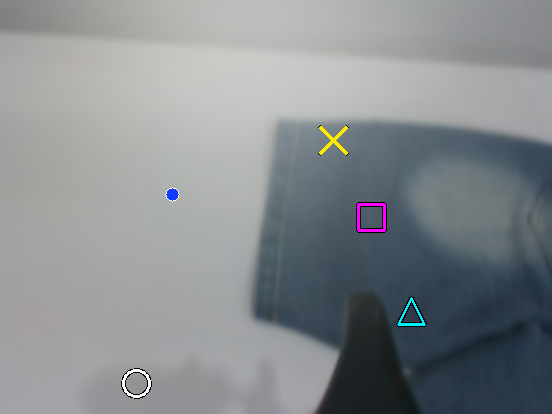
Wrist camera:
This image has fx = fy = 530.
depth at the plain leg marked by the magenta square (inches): 17.8
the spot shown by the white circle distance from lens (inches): 14.9
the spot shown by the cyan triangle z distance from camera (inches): 16.6
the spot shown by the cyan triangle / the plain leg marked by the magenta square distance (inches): 3.4
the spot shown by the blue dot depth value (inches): 17.3
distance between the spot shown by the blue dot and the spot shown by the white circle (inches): 5.9
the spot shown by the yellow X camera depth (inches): 19.0
